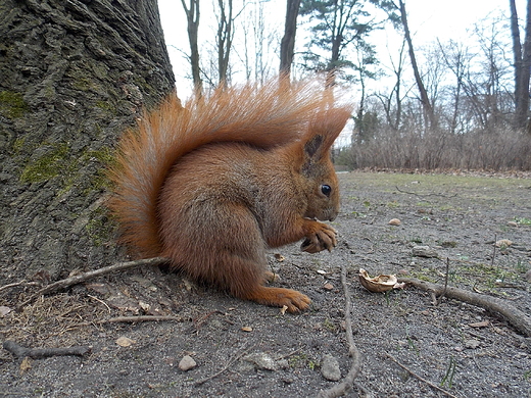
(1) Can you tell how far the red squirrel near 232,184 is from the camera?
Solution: ~400 mm
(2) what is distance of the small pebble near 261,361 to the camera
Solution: ~305 mm
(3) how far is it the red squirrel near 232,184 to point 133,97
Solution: ~122 mm
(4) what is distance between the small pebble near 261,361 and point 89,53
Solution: ~285 mm
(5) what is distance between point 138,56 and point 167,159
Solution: ~116 mm
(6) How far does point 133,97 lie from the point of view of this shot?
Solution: ~426 mm
